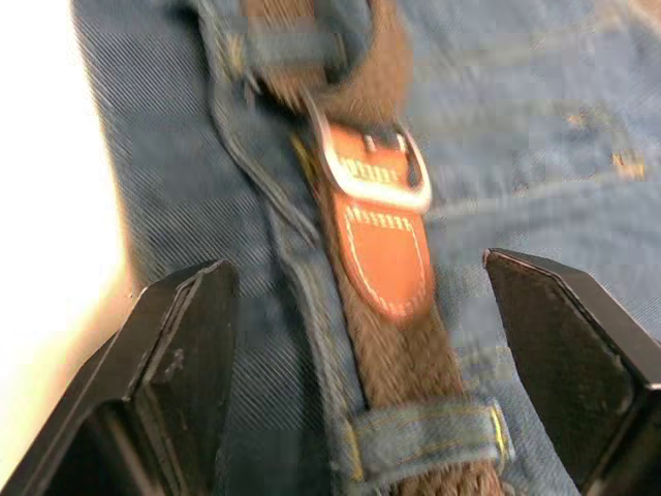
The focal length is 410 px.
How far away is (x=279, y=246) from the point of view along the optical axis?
0.112m

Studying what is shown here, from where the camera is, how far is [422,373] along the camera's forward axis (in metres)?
0.103

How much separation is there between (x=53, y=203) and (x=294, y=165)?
0.066m

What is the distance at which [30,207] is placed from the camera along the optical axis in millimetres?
105

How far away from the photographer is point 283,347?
0.337 feet

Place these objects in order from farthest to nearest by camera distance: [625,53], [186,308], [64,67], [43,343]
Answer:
[625,53], [64,67], [43,343], [186,308]

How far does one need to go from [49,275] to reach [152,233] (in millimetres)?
25

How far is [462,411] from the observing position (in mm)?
97

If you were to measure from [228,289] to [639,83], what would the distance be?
250 mm

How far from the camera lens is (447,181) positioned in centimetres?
15.0

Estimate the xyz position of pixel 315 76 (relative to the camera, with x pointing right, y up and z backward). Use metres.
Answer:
(-0.004, 0.055, -0.132)

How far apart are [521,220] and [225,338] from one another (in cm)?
11.8

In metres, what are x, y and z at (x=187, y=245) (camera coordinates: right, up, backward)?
(-0.037, 0.001, -0.109)

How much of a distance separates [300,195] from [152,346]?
6.7cm

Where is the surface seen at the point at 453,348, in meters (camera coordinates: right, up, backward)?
(0.036, -0.029, -0.117)

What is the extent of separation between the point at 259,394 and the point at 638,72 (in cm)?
26.2

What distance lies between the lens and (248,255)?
11.1cm

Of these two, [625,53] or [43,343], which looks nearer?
[43,343]

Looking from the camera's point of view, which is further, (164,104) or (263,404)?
(164,104)

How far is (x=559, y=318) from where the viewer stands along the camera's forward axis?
0.071 meters

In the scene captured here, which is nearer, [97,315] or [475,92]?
[97,315]

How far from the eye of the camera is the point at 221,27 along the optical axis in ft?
0.427

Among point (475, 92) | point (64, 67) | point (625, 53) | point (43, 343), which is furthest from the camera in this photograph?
point (625, 53)
